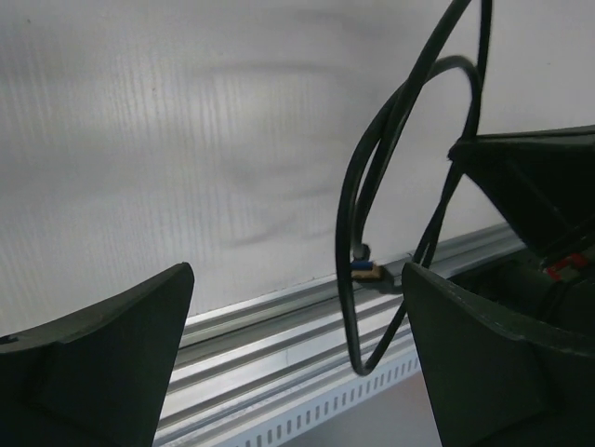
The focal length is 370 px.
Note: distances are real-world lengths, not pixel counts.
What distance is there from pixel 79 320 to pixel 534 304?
472 mm

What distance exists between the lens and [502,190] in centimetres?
20.3

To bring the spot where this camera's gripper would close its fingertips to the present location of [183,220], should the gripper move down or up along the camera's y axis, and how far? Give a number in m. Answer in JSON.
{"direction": "up", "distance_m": 0.028}

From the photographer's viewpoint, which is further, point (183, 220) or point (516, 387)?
point (183, 220)

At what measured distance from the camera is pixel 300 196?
0.935 feet

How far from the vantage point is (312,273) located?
31.5 cm

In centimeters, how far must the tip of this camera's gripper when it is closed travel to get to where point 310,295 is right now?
17.7

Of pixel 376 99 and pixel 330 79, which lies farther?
pixel 376 99

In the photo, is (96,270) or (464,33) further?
(464,33)

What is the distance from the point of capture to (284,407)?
34.9 cm

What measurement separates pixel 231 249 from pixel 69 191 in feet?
0.361

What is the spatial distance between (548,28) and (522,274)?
0.274 m

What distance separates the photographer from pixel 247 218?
0.268m

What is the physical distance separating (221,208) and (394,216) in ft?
0.561

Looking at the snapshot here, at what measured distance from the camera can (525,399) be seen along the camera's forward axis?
0.066 m

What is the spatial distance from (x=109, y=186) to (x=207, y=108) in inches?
3.05

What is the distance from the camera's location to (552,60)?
382 mm

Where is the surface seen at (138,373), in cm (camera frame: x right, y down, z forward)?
(-4.2, 3.8, 10.1)

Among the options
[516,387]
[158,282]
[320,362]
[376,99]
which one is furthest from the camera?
[320,362]

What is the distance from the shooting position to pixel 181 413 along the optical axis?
294 millimetres

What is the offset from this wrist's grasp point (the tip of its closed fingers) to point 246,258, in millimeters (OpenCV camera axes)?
(-31, 0, 129)

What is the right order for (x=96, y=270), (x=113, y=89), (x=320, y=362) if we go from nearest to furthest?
(x=113, y=89)
(x=96, y=270)
(x=320, y=362)

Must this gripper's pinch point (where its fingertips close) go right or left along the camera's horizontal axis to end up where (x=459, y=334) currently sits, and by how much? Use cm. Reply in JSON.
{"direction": "right", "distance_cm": 4.7}

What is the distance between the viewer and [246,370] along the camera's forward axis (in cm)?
31.2

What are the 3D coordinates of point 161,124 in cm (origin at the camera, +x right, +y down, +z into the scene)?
(-7.8, -6.8, 22.1)

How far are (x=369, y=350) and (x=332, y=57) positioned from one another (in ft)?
0.955

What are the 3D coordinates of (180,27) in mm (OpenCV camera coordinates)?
(-63, -123, 210)
